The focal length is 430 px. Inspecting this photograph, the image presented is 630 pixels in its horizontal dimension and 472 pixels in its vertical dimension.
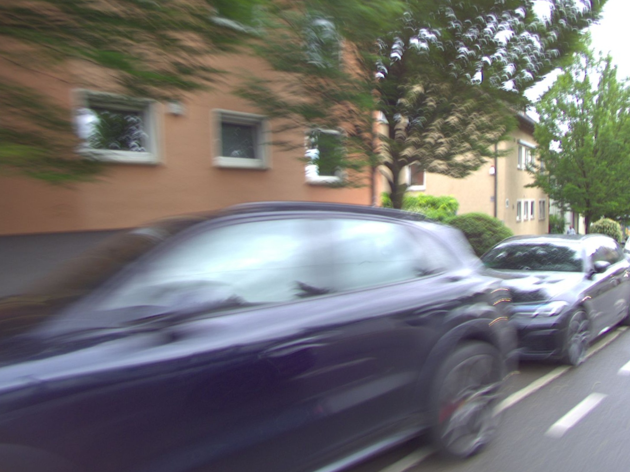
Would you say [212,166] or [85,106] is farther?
[212,166]

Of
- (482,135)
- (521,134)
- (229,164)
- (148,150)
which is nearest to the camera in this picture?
(482,135)

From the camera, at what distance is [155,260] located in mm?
1906

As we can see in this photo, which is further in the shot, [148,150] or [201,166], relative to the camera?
[201,166]

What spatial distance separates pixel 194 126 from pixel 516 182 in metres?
17.9

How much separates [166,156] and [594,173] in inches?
644

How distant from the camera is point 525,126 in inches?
893

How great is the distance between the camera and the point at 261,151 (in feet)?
33.0

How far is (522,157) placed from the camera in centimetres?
2254

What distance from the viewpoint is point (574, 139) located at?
2043 centimetres

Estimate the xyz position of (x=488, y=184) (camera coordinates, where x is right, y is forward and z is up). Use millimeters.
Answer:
(8362, 20646, 2406)

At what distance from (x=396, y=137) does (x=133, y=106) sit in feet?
15.5

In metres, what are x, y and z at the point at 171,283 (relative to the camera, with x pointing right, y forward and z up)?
(-1.15, 3.50, -0.36)

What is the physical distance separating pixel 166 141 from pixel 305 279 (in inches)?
219

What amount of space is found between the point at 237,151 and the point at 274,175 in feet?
3.37

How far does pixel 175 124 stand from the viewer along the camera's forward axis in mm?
8555

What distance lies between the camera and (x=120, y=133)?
10707 millimetres

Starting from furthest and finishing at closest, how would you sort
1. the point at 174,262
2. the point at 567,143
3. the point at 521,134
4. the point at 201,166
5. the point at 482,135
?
1. the point at 521,134
2. the point at 567,143
3. the point at 201,166
4. the point at 482,135
5. the point at 174,262

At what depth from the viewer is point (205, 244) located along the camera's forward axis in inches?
81.9

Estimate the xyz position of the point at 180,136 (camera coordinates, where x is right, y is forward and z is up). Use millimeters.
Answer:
(-2678, 8627, 1909)

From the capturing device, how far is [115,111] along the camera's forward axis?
5217 millimetres

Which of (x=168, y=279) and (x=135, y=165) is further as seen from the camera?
(x=135, y=165)

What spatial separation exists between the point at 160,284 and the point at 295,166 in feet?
24.2
